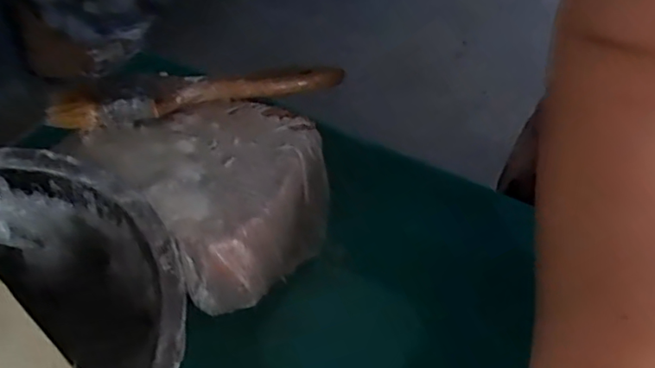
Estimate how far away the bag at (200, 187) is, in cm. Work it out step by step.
Edges: (55, 149), (321, 149)
True span parallel to the image plane ~ 16.0 cm
Span in the image = 321 - 55 = 266 px
Focal length ~ 600 px
Distance from the camera = focal length * true span / span in the image = 600 * 16.0 / 266 = 36.1 cm
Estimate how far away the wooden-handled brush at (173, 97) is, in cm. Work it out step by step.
Edges: (46, 112), (342, 69)
True span parallel to the image plane ~ 18.5 cm
Span in the image = sqrt((342 - 46)**2 + (112 - 69)**2) = 299 px
Distance from the camera = focal length * true span / span in the image = 600 * 18.5 / 299 = 37.1 cm
